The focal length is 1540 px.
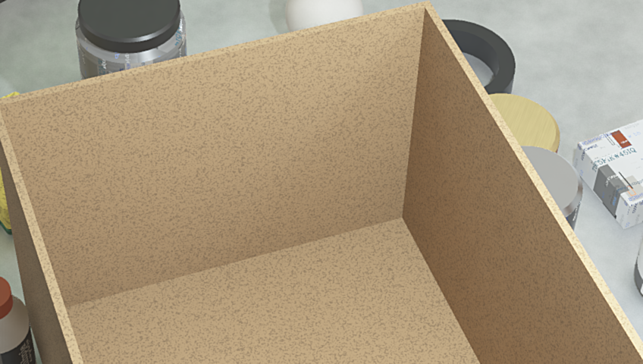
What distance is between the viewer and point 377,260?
3.828 ft

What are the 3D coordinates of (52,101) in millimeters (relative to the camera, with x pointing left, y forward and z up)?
(170, 975, 51)

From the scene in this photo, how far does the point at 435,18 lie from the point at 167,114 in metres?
0.189

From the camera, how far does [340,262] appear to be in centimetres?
116.5

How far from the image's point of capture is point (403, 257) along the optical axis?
1.170 m

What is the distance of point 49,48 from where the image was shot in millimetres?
1314

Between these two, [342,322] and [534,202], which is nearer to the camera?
[534,202]

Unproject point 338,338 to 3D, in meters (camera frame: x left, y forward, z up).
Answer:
(-0.012, 1.117, -0.113)

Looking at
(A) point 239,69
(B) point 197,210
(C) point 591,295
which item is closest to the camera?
(C) point 591,295

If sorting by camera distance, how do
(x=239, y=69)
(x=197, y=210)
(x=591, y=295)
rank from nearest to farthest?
(x=591, y=295) → (x=239, y=69) → (x=197, y=210)

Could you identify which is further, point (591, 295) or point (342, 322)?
point (342, 322)

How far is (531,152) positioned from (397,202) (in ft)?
0.419

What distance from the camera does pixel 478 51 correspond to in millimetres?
1318

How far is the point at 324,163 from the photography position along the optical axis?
1115mm

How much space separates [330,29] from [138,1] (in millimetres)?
193

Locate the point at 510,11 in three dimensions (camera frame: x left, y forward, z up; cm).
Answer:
(-16.8, 136.5, 15.1)

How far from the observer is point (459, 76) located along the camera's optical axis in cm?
100.5

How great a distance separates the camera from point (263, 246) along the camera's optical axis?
1.160m

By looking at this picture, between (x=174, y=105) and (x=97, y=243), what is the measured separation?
13.4 centimetres

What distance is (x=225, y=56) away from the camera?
100.1 centimetres

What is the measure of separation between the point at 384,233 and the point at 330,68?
187 millimetres

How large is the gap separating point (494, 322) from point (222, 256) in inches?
8.57
